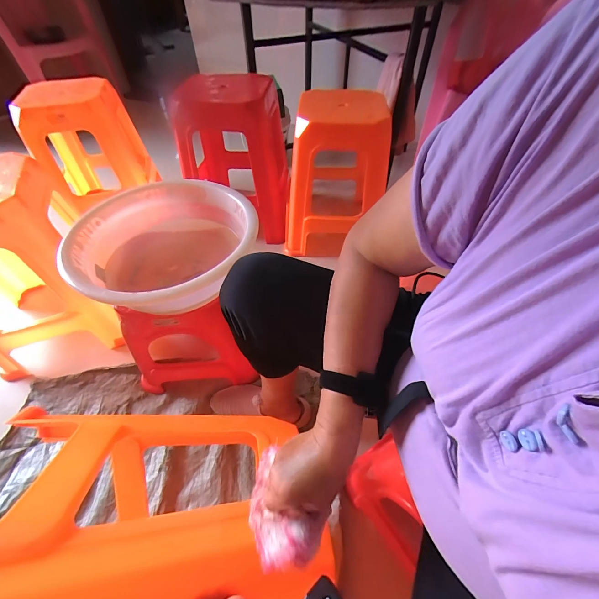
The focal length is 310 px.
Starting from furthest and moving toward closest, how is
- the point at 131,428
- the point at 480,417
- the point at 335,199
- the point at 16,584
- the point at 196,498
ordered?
the point at 335,199, the point at 196,498, the point at 131,428, the point at 16,584, the point at 480,417

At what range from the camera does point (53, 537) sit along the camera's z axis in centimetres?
32.1

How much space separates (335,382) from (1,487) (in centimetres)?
88.2

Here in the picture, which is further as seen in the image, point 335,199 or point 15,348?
point 335,199

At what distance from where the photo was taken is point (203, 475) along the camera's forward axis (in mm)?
719

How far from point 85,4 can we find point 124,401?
2.08m

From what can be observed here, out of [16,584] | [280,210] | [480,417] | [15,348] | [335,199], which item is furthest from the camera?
[335,199]

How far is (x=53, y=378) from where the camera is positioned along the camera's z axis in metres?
0.90

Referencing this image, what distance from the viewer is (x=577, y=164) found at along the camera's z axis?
15.8cm

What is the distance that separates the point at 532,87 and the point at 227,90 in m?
1.07

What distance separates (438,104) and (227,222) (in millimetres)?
1173

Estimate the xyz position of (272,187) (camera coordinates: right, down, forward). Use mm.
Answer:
(-108, -451, 1236)

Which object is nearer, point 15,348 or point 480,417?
point 480,417

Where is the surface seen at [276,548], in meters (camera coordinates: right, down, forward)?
(-0.024, 0.259, 0.319)

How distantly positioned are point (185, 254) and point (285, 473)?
56.1cm

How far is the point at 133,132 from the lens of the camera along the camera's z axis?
1264 millimetres

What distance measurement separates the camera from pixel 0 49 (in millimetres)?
1521

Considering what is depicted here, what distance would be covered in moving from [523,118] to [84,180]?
169.4 cm

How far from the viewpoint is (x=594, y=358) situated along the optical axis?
0.16 metres

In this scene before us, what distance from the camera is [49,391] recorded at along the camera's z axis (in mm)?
837

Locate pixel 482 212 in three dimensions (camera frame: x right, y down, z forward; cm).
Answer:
(12.7, -6.1, 21.3)

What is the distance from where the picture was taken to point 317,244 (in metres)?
1.17
